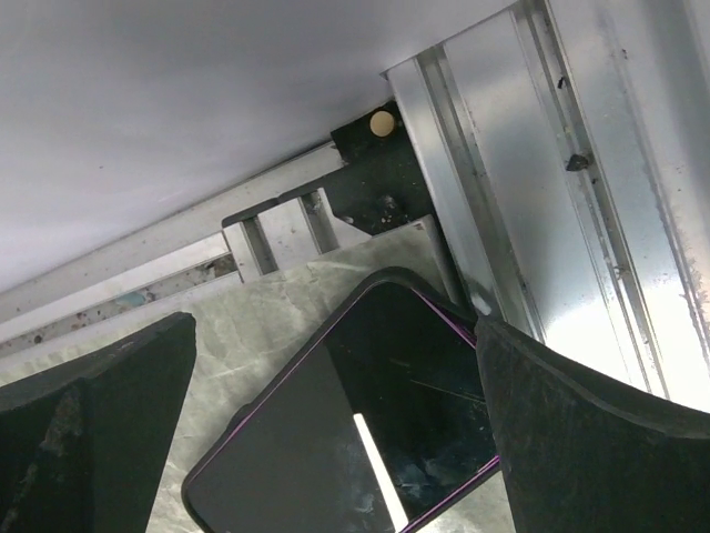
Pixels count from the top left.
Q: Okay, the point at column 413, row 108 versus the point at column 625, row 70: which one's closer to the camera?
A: the point at column 625, row 70
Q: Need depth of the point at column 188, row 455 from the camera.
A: around 0.220 meters
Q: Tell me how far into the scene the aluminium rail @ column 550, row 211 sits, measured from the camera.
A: around 0.145 meters
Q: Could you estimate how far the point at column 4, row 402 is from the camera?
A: around 0.079 meters
